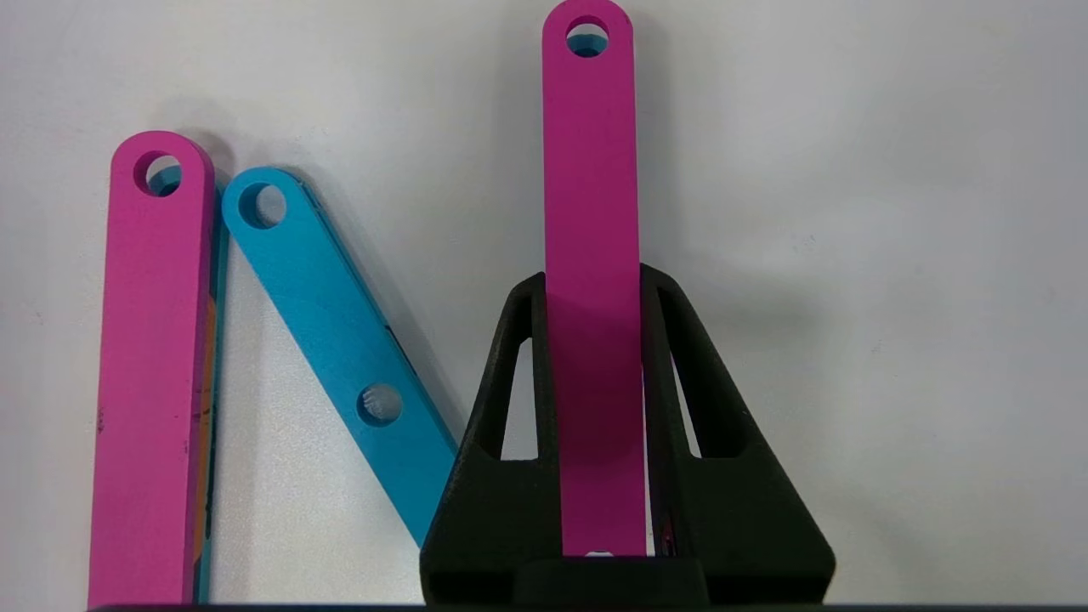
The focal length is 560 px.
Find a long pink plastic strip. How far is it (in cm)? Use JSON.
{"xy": [591, 162], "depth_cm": 11.7}
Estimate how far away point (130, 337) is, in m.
0.116
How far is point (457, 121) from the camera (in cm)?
13.1
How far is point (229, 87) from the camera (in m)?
0.127
